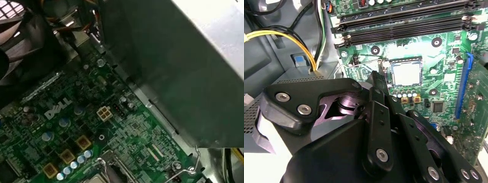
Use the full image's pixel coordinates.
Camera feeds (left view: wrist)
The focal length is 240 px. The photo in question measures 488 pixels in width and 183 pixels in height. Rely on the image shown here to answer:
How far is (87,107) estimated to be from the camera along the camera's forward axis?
0.23 m

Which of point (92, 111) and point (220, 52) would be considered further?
point (92, 111)

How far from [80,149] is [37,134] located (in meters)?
0.04

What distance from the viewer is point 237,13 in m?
0.09

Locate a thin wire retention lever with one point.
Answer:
[166,182]

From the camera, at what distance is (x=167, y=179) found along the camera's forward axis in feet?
0.70

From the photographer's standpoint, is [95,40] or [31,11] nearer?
[31,11]

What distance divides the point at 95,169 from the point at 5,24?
132 mm

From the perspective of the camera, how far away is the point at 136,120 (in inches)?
8.88

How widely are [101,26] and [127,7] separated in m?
0.07

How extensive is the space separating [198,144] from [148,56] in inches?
3.56

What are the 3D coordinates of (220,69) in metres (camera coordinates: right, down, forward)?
(0.040, -0.009, 0.096)

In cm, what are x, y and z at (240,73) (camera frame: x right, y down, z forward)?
(4.4, -0.7, 8.8)

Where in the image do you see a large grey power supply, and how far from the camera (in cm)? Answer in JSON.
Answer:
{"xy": [222, 51], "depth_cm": 9.0}

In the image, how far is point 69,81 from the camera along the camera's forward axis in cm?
23.4

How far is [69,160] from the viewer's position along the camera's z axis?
0.692ft

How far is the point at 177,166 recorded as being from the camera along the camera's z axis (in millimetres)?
211

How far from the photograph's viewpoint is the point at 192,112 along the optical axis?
0.523 ft

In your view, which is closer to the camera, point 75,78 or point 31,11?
point 31,11
